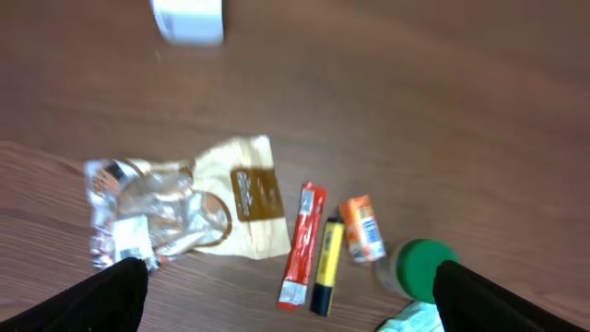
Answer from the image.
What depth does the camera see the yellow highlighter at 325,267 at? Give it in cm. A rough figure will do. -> From the viewpoint of this photo, the yellow highlighter at 325,267 is 36 cm away.
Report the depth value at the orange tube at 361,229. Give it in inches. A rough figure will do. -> Looking through the camera, the orange tube at 361,229 is about 14 in away.
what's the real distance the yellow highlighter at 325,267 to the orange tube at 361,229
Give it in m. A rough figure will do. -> The direct distance between the yellow highlighter at 325,267 and the orange tube at 361,229 works out to 0.07 m.
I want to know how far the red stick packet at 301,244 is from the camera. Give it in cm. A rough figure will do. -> The red stick packet at 301,244 appears at a camera distance of 37 cm.
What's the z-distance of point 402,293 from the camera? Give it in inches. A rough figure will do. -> Point 402,293 appears at a camera distance of 13 in.
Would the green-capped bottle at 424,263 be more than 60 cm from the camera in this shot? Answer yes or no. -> No.
